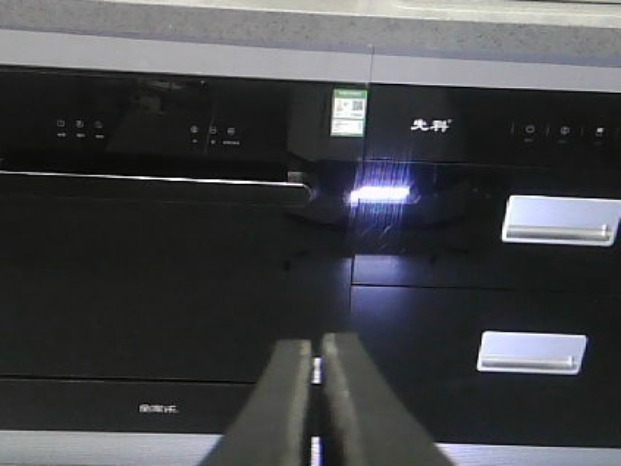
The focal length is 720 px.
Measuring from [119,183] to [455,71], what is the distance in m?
0.469

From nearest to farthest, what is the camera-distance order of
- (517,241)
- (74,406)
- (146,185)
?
(146,185)
(517,241)
(74,406)

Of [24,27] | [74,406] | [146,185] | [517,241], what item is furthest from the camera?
[74,406]

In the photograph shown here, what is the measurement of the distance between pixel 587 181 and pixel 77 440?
0.908 metres

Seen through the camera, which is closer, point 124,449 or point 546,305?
point 546,305

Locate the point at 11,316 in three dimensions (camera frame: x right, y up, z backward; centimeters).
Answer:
(-44.6, -12.4, -109.5)

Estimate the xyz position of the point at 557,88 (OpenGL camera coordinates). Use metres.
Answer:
(0.323, 0.189, -0.950)

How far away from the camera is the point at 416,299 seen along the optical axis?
1.110 meters

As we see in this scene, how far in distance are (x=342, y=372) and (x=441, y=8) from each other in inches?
36.25

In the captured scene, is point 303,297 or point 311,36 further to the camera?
point 303,297

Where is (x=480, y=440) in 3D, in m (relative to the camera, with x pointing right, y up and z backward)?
(0.289, -0.352, -1.258)

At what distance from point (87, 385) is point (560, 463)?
0.812 metres

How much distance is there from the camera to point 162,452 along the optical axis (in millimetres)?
1254

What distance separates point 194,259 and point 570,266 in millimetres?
556

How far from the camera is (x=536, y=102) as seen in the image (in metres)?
0.960

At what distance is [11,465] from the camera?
126.4cm

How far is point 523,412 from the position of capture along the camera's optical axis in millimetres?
1228

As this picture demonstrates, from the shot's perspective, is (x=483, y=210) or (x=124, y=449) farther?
(x=124, y=449)

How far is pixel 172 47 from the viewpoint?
914 mm

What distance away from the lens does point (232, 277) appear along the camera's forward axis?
3.532 feet

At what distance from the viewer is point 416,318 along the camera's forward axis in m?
1.128

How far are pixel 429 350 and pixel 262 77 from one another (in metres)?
0.513

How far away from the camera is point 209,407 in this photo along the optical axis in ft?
3.941
